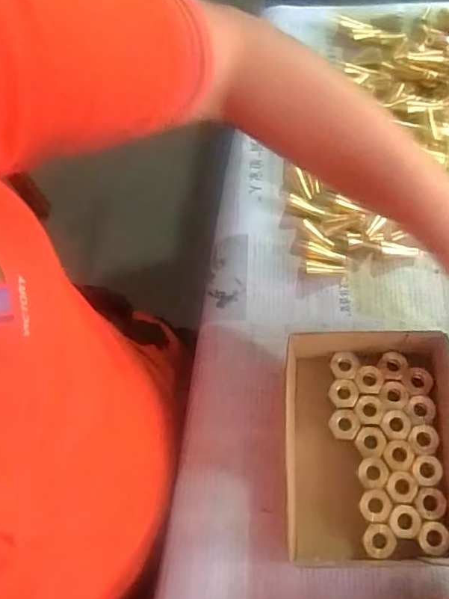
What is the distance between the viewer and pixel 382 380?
38.6 cm

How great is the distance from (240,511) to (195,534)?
0.120ft

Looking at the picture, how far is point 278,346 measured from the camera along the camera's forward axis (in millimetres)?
425

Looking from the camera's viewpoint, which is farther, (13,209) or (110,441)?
(110,441)

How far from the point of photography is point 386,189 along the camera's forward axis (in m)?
0.32

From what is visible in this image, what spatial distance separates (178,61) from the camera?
0.968 ft

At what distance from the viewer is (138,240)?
1437 mm

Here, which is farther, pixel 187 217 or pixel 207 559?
pixel 187 217

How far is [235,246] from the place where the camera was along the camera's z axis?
0.48 metres

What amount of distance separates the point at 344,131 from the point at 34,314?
0.20 m

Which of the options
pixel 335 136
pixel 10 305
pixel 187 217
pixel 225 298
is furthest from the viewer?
pixel 187 217

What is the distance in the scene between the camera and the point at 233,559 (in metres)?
0.37

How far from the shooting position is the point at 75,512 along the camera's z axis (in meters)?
0.30

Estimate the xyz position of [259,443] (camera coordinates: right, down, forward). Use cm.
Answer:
(2.9, 11.2, 39.8)

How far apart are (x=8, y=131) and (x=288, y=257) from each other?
254mm

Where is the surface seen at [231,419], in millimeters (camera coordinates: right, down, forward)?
(7, 95, 411)

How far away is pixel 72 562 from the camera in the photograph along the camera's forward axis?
0.29 metres

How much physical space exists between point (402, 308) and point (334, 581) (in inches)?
8.61

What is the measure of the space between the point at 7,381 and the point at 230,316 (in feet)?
0.72

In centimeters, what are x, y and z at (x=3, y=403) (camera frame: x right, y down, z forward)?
(-9.9, 4.8, 25.4)

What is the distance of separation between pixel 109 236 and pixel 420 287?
1.10 m

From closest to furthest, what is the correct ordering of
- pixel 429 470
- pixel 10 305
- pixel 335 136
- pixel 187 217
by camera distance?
pixel 10 305, pixel 335 136, pixel 429 470, pixel 187 217

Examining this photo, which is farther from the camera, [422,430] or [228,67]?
[422,430]
